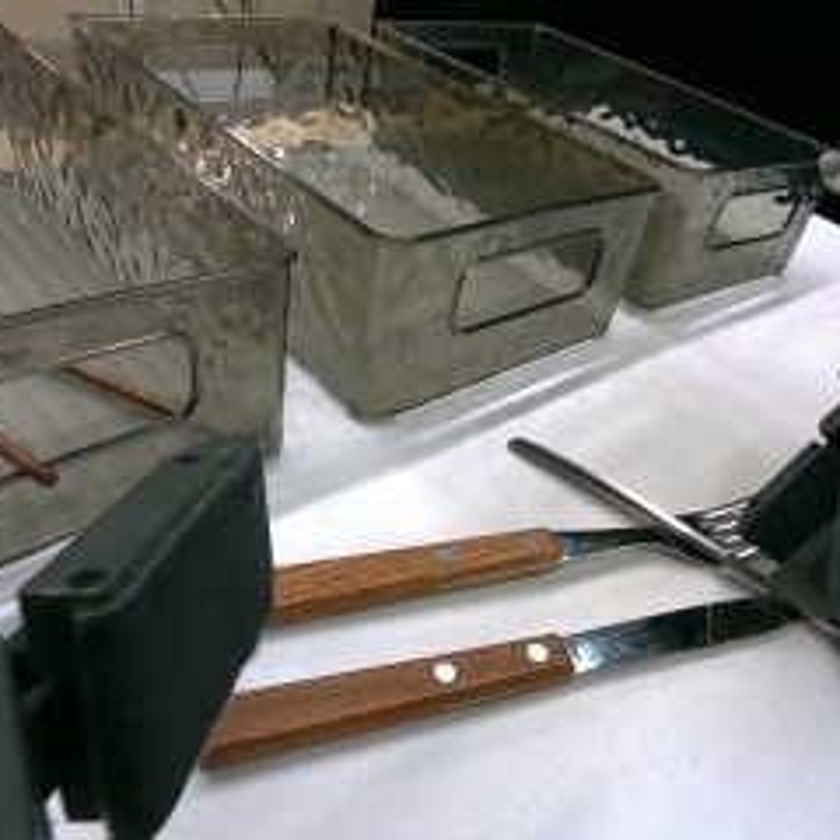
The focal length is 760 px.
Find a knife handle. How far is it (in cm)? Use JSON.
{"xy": [295, 715], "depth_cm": 18.3}
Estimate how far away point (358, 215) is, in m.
0.43
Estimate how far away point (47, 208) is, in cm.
35.9
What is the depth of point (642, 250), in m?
0.38
